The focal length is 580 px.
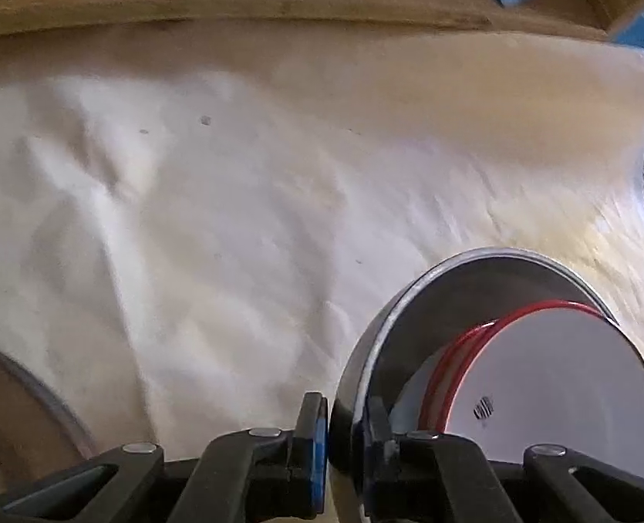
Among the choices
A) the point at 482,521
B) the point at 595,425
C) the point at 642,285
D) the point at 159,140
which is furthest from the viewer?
the point at 642,285

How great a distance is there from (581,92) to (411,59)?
11.2 centimetres

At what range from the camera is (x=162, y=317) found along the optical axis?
0.215 meters

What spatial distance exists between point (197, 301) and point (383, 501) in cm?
14.0

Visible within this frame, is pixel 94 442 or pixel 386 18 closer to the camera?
pixel 94 442

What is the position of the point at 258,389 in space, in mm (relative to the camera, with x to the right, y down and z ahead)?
(-25, 49, 219)

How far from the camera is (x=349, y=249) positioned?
0.855ft

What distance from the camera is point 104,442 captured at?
186 millimetres

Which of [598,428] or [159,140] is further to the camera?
[159,140]

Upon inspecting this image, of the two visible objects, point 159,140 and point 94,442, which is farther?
point 159,140

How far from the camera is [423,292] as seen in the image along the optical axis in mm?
157

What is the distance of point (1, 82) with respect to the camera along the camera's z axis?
8.44 inches

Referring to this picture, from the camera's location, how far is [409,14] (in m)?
0.258

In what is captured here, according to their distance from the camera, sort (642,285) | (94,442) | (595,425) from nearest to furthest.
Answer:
1. (595,425)
2. (94,442)
3. (642,285)

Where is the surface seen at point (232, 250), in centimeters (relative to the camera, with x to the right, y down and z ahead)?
(-3.7, -0.5, 24.0)

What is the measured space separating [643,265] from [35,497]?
36.9 cm

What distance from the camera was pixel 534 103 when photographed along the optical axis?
1.023 ft

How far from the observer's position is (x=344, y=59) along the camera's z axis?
277 millimetres

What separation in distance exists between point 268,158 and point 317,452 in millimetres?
177

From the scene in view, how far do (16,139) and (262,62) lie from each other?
0.122 metres

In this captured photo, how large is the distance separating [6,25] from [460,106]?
0.757 ft

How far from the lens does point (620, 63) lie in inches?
12.24

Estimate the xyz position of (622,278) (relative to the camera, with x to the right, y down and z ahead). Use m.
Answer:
(0.185, 0.010, 0.325)
